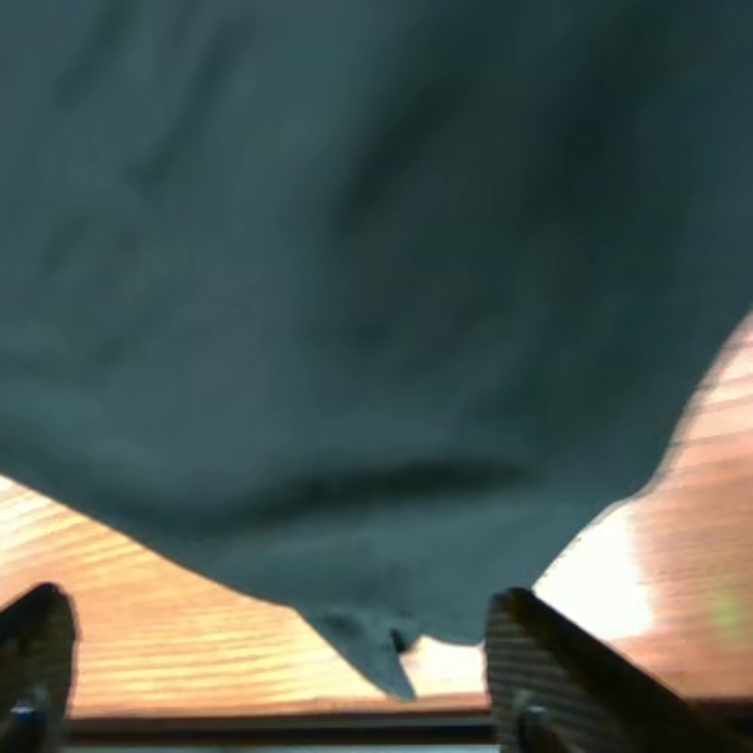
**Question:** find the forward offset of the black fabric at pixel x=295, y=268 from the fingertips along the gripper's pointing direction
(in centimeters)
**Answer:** Roughly 14.1 centimeters ahead of the tips.

